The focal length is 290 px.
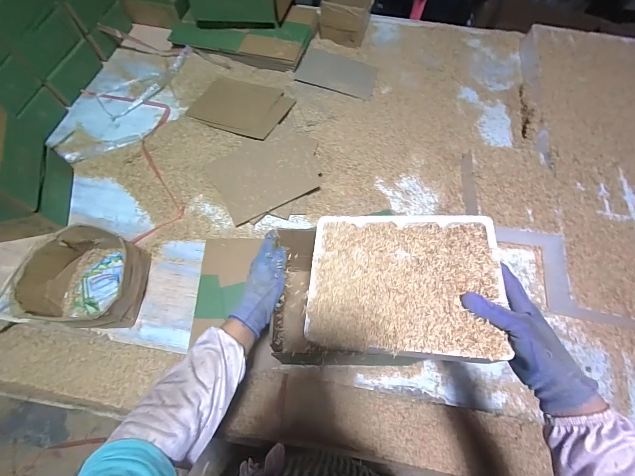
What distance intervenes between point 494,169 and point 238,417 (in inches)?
31.72

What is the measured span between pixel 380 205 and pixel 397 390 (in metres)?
0.42

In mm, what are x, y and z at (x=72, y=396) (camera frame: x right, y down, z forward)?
(-511, 332, 615)

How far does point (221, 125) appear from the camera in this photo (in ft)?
2.67

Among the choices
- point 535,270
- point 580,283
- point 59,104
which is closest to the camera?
point 580,283

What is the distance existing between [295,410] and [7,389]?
0.60 meters

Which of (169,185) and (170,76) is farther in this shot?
(170,76)

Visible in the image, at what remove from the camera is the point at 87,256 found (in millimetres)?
649

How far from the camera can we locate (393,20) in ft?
3.62

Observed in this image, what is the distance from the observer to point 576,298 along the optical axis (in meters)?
0.61

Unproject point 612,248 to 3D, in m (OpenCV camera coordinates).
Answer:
(0.660, 0.024, 0.658)

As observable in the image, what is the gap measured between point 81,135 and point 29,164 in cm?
23.6

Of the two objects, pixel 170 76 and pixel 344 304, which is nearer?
pixel 344 304

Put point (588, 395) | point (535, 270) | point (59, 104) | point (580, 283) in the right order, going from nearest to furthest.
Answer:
point (588, 395), point (580, 283), point (535, 270), point (59, 104)

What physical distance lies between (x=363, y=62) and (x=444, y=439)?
106.7 centimetres

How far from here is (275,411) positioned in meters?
0.61

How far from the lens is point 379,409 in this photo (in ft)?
2.17

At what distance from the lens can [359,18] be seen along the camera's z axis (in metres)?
0.94

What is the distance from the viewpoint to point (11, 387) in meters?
0.62

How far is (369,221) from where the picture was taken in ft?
1.45

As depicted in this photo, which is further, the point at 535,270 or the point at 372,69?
the point at 372,69

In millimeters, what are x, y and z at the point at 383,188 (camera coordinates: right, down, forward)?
(175, -132, 784)

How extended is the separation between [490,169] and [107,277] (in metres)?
0.90
